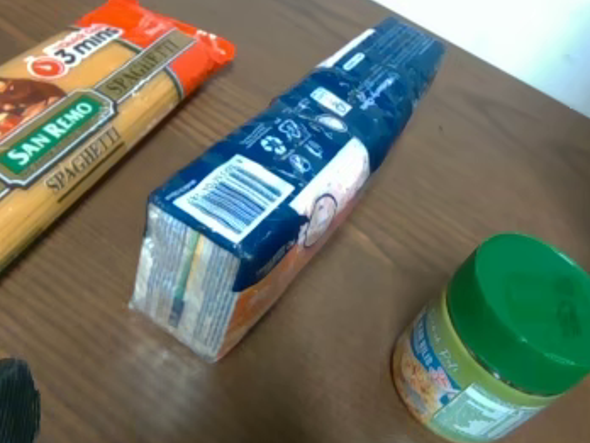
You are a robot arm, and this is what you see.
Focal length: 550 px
Prompt: Can you tell how far the spot at pixel (24, 350) is from the camera? In cm, please.
Response: 23.1 cm

Prompt: Can you measure the spot at pixel (339, 39) to the spot at pixel (490, 138)? In cm, please.
Response: 16.3 cm

Prompt: Work out how far the spot at pixel (490, 138) is from the camera's viewpoint. In cm, please.
Response: 47.2 cm

Prompt: Of the spot at pixel (339, 39) and the spot at pixel (44, 85), is the latter farther from the camera? True or false?
Response: false

Prompt: Is it the case that the spot at pixel (151, 375) is closer to the camera than the spot at pixel (538, 151)? True or false?
Response: true

